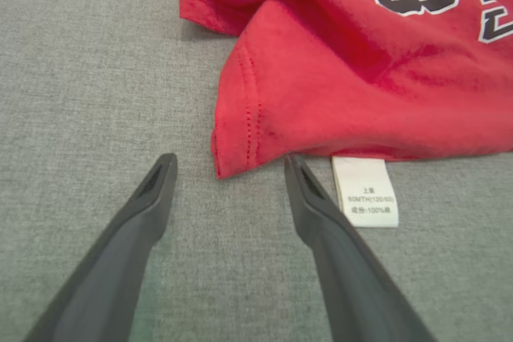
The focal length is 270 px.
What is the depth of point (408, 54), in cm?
14.9
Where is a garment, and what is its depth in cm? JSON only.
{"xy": [397, 62], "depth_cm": 14.8}
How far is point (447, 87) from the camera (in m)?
0.156
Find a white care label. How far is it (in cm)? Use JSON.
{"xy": [363, 182], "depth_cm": 12.3}
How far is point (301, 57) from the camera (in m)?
0.130
